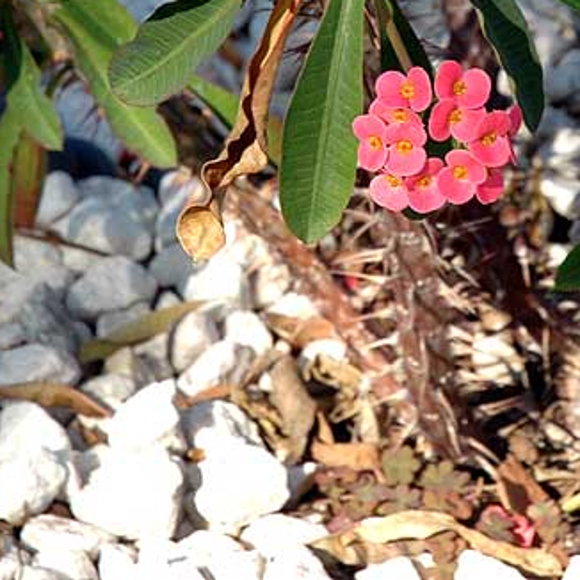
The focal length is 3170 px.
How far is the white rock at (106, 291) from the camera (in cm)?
194.1
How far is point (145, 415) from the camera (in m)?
1.72
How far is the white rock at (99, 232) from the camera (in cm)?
200.6
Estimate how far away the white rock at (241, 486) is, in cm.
168.1
